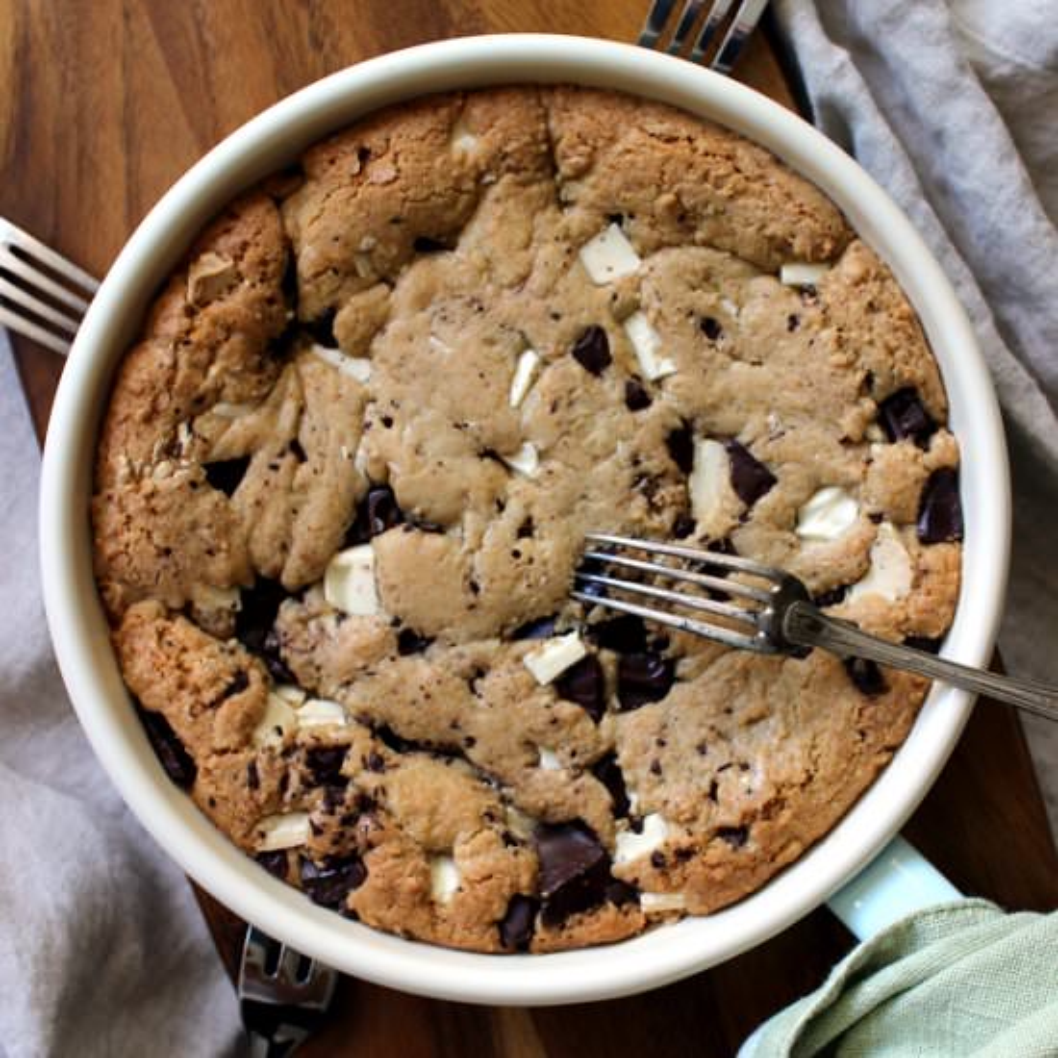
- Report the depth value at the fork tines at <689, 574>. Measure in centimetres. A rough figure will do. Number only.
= 44
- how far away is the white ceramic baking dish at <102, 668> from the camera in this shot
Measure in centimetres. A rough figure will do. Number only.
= 45
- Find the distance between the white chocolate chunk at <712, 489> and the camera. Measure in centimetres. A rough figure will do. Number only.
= 46
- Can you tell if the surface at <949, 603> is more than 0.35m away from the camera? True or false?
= true
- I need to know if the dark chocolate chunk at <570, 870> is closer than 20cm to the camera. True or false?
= false
